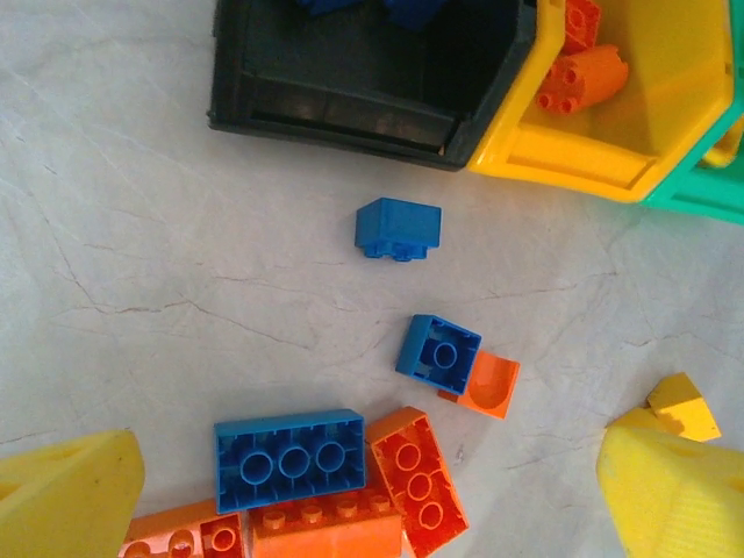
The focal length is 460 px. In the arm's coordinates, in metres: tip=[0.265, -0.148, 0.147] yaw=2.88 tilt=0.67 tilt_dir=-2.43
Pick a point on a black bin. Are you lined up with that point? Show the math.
Black bin: at (440, 76)
Spot straight below the gripper: (254, 379)
Offset right in the picture ≈ 0.085 m
Offset up in the picture ≈ 0.148 m
Picture right, in the arm's axes = (cos(yaw), sin(yaw)) = (cos(2.88), sin(2.88)) = (-0.966, 0.259)
Picture up, in the arm's axes = (-sin(yaw), cos(yaw)) = (-0.259, -0.966)
Move = offset right × picture right + offset up × picture up = 0.085 × (-0.966, 0.259) + 0.148 × (-0.259, -0.966) = (-0.120, -0.121) m
New position = tip + move = (0.265, -0.148) + (-0.120, -0.121) = (0.145, -0.269) m
Distance to move = √((-0.120)² + (-0.121)²) = 0.170 m
Lined up (within 0.02 m)? 0.170 ≥ 0.02, so no
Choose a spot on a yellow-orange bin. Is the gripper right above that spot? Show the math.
Yellow-orange bin: at (613, 150)
Spot straight below the gripper: (254, 379)
Offset right in the picture ≈ 0.173 m
Offset up in the picture ≈ 0.113 m
Picture right, in the arm's axes = (cos(yaw), sin(yaw)) = (cos(2.88), sin(2.88)) = (-0.966, 0.259)
Picture up, in the arm's axes = (-sin(yaw), cos(yaw)) = (-0.259, -0.966)
Move = offset right × picture right + offset up × picture up = 0.173 × (-0.966, 0.259) + 0.113 × (-0.259, -0.966) = (-0.196, -0.064) m
New position = tip + move = (0.265, -0.148) + (-0.196, -0.064) = (0.069, -0.212) m
Distance to move = √((-0.196)² + (-0.064)²) = 0.206 m
Lined up (within 0.02 m)? 0.206 ≥ 0.02, so no
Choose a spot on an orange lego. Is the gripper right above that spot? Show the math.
Orange lego: at (357, 523)
Spot straight below the gripper: (254, 379)
Offset right in the picture ≈ 0.039 m
Offset up in the picture ≈ -0.060 m
Picture right, in the arm's axes = (cos(yaw), sin(yaw)) = (cos(2.88), sin(2.88)) = (-0.966, 0.259)
Picture up, in the arm's axes = (-sin(yaw), cos(yaw)) = (-0.259, -0.966)
Move = offset right × picture right + offset up × picture up = 0.039 × (-0.966, 0.259) + (-0.060) × (-0.259, -0.966) = (-0.022, 0.068) m
New position = tip + move = (0.265, -0.148) + (-0.022, 0.068) = (0.243, -0.080) m
Distance to move = √((-0.022)² + 0.068²) = 0.071 m
Lined up (within 0.02 m)? 0.071 ≥ 0.02, so no
